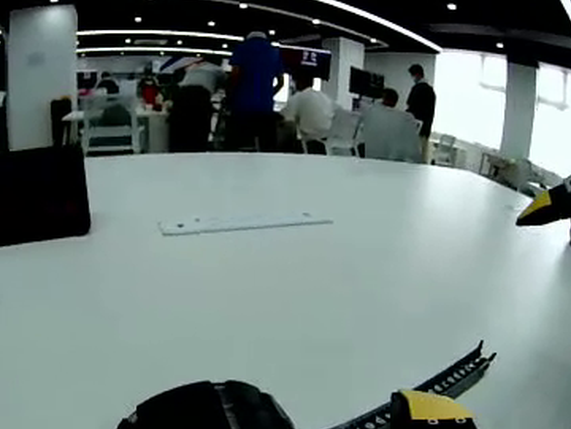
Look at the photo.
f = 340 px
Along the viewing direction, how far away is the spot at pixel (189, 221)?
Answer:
20.0 in
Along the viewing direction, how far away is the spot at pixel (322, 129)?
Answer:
125.4 in
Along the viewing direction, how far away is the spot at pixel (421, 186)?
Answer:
40.4 in
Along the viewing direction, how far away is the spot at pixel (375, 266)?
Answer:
17.9 in
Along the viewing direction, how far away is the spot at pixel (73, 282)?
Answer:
12.0 in
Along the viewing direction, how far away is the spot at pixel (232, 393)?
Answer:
5.1 in
